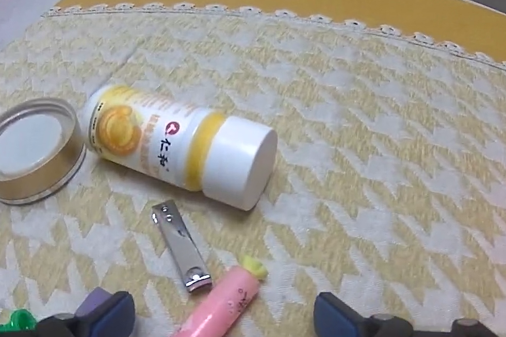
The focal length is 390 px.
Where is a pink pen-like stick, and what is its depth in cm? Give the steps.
Position in the image: (215, 314)
Endpoints: (202, 302), (231, 326)
Size in the image = √((231 − 202)² + (326 − 302)²) = 38 px
True size ≈ 1.6 cm
Depth = focal length × true size ÷ size in the image = 390 × 1.6 ÷ 38 = 16.4 cm
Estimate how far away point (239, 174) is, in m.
0.178
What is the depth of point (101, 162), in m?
0.236
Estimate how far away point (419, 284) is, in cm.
17.9
